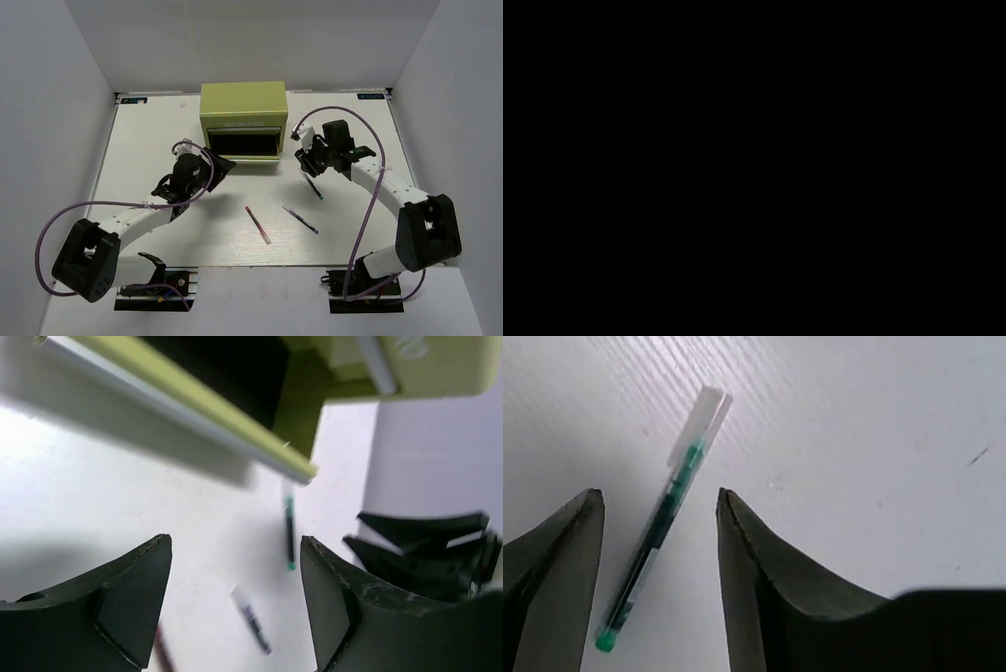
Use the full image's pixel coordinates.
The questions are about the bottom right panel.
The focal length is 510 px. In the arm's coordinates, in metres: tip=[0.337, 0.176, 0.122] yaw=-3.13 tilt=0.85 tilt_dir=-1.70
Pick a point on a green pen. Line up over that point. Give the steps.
Green pen: pixel (656, 541)
Where the gripper would land: (635, 468)
Gap right in the picture: about 0.011 m
Gap up in the picture: about -0.035 m
Picture right, in the arm's axes = (cos(yaw), sin(yaw)) = (cos(-3.13), sin(-3.13)) = (-1.000, -0.012)
Picture up, in the arm's axes = (-sin(yaw), cos(yaw)) = (0.012, -1.000)
Move = gap right * picture right + gap up * picture up = 0.011 * (-1.000, -0.012) + (-0.035) * (0.012, -1.000) = (-0.011, 0.035) m
Goal = tip + move = (0.337, 0.176) + (-0.011, 0.035) = (0.326, 0.211) m
Length of the move = sqrt((-0.011)^2 + 0.035^2) = 0.037 m
Already lined up (within 0.02 m)? 0.037 >= 0.02, so no
